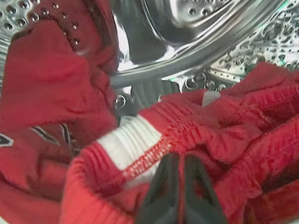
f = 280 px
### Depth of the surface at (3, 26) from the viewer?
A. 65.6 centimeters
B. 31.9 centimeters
B.

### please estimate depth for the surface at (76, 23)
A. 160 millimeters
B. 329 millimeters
B.

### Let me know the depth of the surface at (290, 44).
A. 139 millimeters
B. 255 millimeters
B.

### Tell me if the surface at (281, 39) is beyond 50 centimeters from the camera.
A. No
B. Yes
A.

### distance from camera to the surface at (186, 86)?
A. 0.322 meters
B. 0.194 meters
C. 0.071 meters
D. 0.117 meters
A.

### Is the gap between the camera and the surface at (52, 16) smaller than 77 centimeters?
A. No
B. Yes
B.

